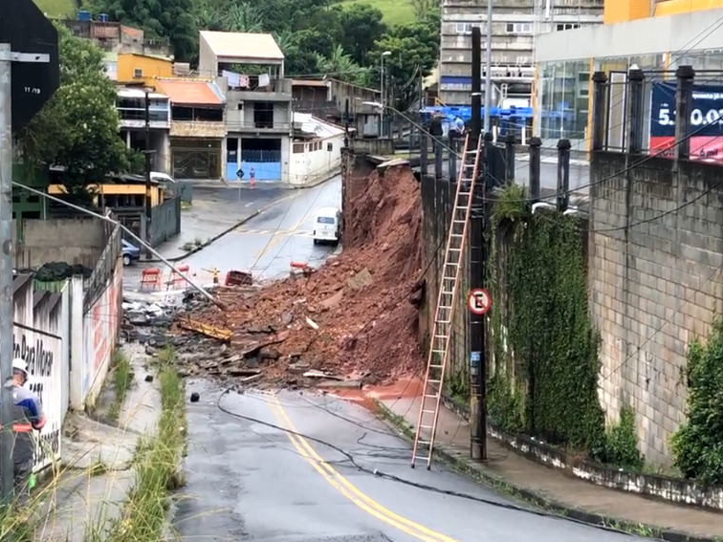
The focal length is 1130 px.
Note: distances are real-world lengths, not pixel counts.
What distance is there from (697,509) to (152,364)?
68.8 ft

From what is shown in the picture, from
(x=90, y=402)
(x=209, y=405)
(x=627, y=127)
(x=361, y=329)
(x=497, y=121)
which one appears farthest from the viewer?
(x=497, y=121)

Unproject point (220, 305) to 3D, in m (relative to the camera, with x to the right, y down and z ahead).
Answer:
(-5.04, 1.23, 40.33)

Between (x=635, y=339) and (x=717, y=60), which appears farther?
(x=717, y=60)

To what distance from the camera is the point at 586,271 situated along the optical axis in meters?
19.2

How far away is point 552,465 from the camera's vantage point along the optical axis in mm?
19289

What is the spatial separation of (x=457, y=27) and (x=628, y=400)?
53.5 meters

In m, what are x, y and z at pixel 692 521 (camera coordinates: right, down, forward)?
(3.88, 2.94, 13.31)

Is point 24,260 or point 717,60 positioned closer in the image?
point 717,60

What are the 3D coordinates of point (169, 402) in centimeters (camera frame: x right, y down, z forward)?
(-422, 291, 2484)

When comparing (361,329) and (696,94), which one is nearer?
(696,94)

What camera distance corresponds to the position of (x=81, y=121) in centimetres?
5656

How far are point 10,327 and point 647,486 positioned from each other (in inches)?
387

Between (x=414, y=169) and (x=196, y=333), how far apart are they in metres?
9.12

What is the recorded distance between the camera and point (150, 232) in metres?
55.9

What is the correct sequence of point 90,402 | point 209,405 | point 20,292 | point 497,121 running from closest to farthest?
point 20,292
point 90,402
point 209,405
point 497,121

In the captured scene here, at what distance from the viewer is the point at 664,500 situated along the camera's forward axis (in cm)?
1489

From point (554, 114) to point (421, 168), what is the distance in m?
4.61

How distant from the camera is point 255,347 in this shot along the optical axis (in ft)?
110

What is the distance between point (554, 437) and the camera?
20.1m

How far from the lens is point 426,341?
99.0 feet

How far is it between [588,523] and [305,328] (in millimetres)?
21100

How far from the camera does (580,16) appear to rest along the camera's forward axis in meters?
56.0
